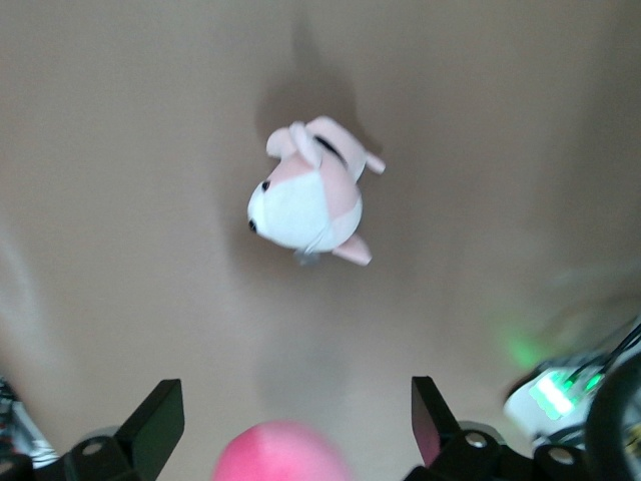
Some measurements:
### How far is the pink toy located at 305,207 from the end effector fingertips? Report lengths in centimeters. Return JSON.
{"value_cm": 20.9}

